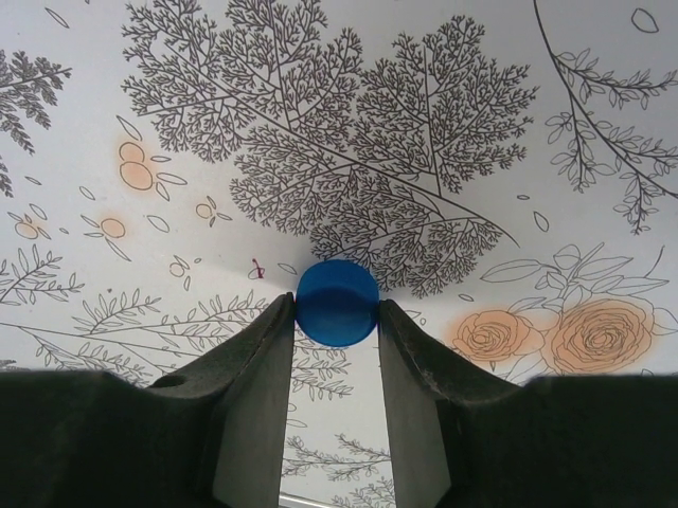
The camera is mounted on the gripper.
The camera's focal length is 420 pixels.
Depth to the small blue cap seen at column 336, row 302, please.
[A] 82 mm
[B] 138 mm
[B]
How much distance lies between the spot at column 321, row 394 and the small blue cap seen at column 336, row 302, point to point?
[A] 36 mm
[B] 66 mm
[C] 19 mm
[D] 124 mm
[B]
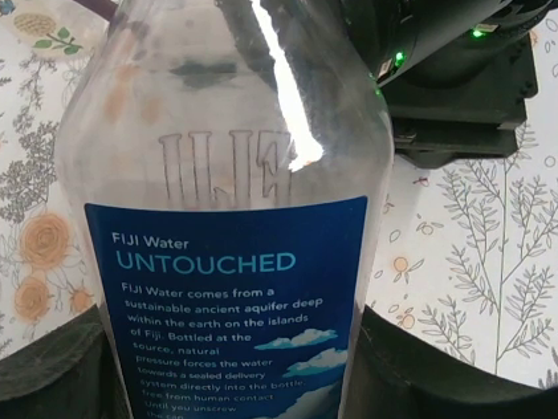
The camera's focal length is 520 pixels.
Depth to the spot at column 325, row 122, please.
[A] 74 mm
[B] 39 mm
[C] 11 mm
[D] 21 mm
[A]
How much distance lies between the spot at column 17, row 44 and the spot at column 56, row 393, point to point?
[A] 267 mm
[B] 414 mm
[C] 173 mm
[D] 112 mm
[B]
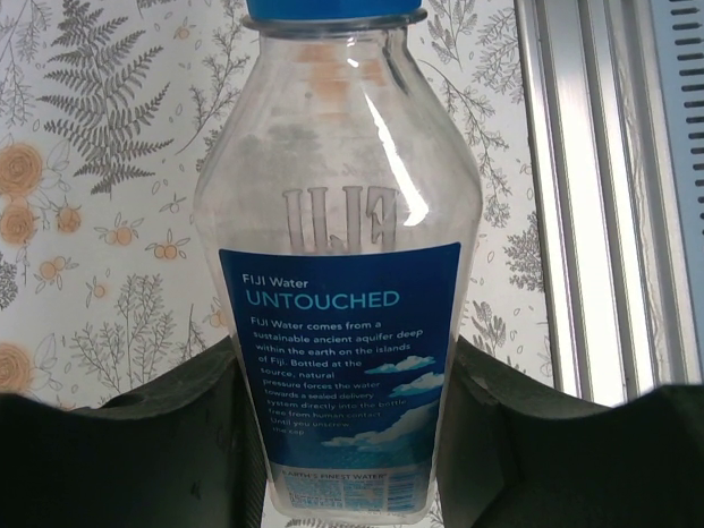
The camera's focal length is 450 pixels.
Depth to the spot at column 144, row 85, please.
[A] 213 mm
[B] 323 mm
[C] 490 mm
[B]
How much distance lies between the spot at column 430, row 343 and the bottle seen at column 340, row 206, point to point?
[A] 59 mm
[B] 108 mm
[C] 32 mm
[C]
